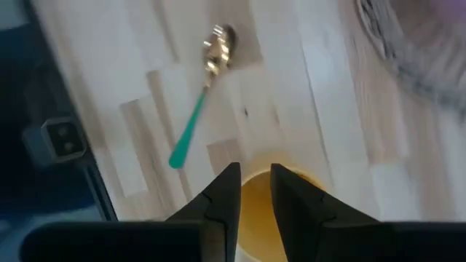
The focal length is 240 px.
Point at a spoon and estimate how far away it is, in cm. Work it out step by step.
Pixel: (220, 42)
Opposite edges: (181, 167), (225, 25)
Span in the image = √((225 - 181)² + (167 - 25)²) = 149 px
True span ≈ 17.0 cm
Distance = focal length × true span / span in the image = 240 × 17.0 / 149 = 27.4 cm
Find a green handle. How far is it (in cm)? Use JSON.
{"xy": [177, 159], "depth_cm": 28.4}
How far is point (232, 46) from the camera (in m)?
0.261
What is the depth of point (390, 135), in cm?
26.0
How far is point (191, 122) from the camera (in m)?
0.277
